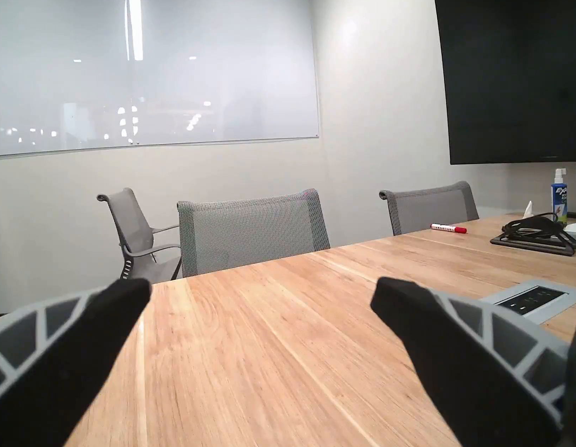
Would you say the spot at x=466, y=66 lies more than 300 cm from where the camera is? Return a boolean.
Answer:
false
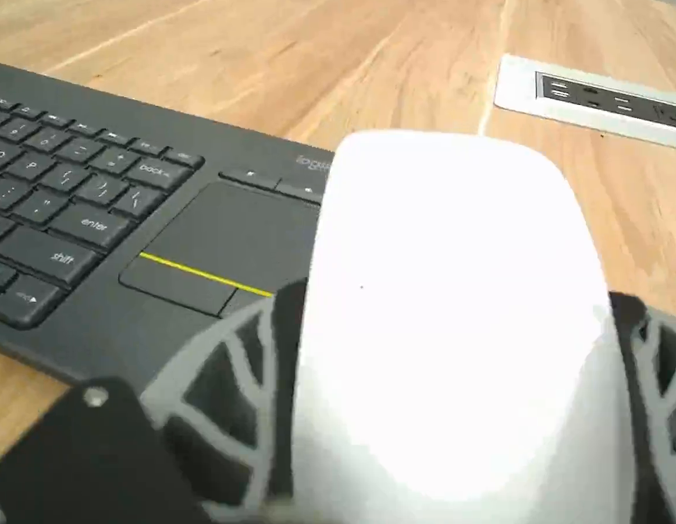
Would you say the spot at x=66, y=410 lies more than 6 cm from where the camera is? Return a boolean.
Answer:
true
